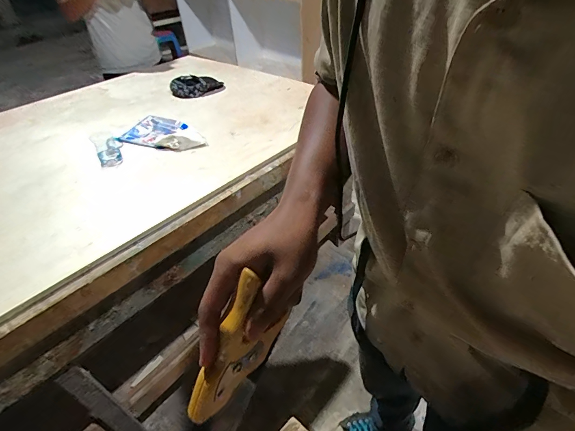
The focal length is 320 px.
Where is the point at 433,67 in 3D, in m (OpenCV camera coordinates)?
(0.087, -0.089, 0.192)

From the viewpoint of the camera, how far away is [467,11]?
0.160 meters

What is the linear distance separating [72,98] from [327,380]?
155.7 centimetres

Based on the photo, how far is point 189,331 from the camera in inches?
51.99

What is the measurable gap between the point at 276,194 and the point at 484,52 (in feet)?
2.936

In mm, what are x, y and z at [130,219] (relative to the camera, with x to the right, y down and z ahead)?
(-426, 12, 869)

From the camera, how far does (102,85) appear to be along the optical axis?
4.915 feet

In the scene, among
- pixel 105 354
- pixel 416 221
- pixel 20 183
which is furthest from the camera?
pixel 105 354

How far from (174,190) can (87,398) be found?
0.569 meters

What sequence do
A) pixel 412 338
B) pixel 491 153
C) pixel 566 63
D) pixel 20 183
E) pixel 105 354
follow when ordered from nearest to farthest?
pixel 566 63
pixel 491 153
pixel 412 338
pixel 20 183
pixel 105 354

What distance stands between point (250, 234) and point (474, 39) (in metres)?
0.206

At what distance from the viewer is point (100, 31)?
4.745 feet

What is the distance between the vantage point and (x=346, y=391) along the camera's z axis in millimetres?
1139

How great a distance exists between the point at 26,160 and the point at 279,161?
0.747 m

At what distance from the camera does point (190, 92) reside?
4.316 feet

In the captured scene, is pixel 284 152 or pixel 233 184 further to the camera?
pixel 284 152

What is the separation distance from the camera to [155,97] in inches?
54.16

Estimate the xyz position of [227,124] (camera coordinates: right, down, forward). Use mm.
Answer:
(-213, -321, 1131)

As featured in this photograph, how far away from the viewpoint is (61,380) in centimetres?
72.7

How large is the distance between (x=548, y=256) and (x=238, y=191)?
75.9 centimetres

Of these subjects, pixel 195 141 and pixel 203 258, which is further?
pixel 195 141

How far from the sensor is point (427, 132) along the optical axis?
0.214 meters

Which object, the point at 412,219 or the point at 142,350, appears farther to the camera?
the point at 142,350
